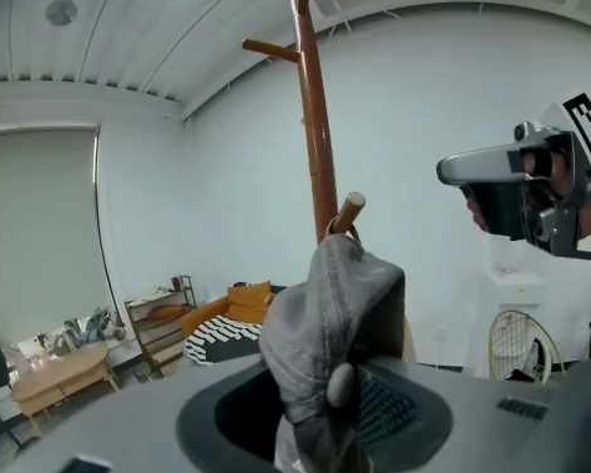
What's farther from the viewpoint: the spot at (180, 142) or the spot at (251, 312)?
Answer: the spot at (180, 142)
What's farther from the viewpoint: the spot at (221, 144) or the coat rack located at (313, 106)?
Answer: the spot at (221, 144)
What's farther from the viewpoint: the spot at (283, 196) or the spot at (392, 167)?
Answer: the spot at (283, 196)
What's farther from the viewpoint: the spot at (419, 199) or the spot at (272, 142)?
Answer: the spot at (272, 142)
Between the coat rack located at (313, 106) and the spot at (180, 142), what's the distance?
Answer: approx. 2.55 m
